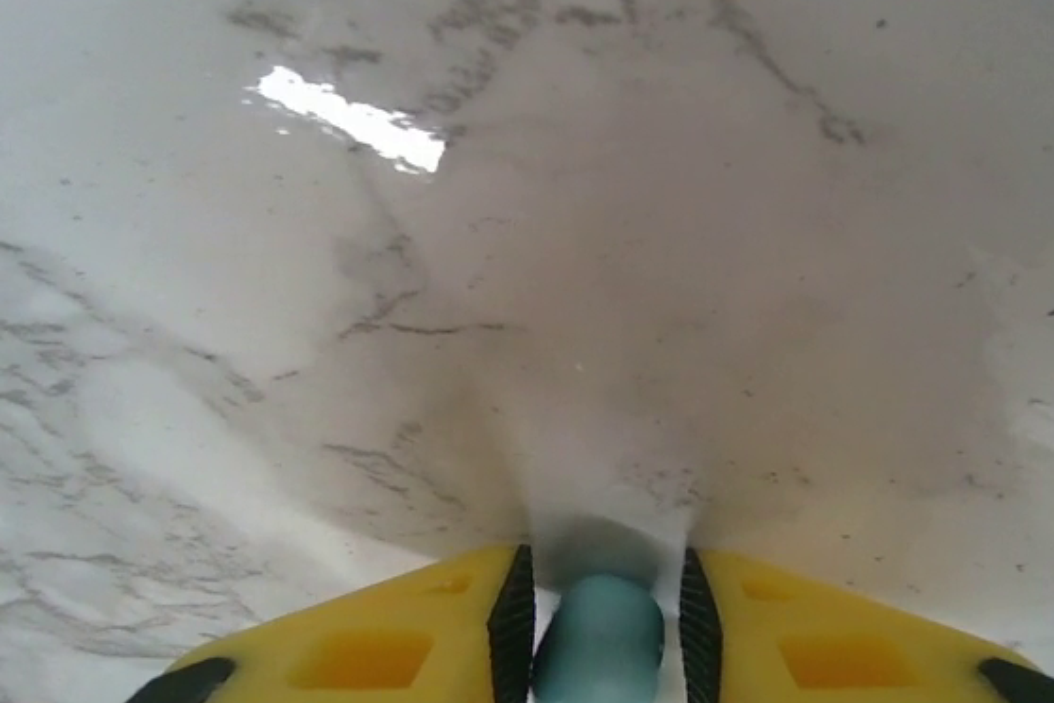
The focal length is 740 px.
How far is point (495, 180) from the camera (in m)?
0.06
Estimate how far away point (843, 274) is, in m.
0.07
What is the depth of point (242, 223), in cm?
7.0
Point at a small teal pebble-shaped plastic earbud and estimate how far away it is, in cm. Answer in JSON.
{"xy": [597, 660], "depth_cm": 8.4}
